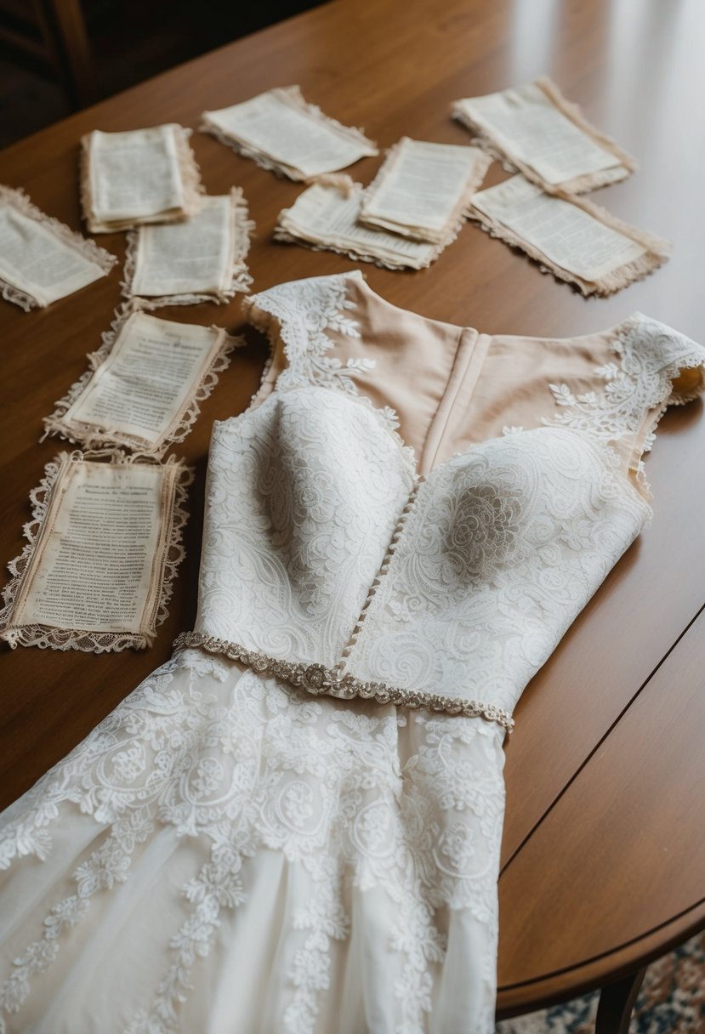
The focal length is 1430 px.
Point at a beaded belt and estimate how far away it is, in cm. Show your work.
Location: (338, 681)
Edges: (173, 641), (512, 722)
Span in the image = √((512 − 173)² + (722 − 641)²) = 349 px
Physical span ≈ 33.7 cm
Distance = focal length × physical span / span in the image = 1430 × 33.7 / 349 = 138.1 cm
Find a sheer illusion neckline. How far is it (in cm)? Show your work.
Location: (479, 331)
Edges: (346, 275), (648, 319)
Span in the image = √((648 − 346)² + (319 − 275)²) = 305 px
Physical span ≈ 35.5 cm
Distance = focal length × physical span / span in the image = 1430 × 35.5 / 305 = 166.4 cm
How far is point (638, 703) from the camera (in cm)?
140.9
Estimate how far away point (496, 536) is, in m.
1.439
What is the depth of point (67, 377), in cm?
171.0
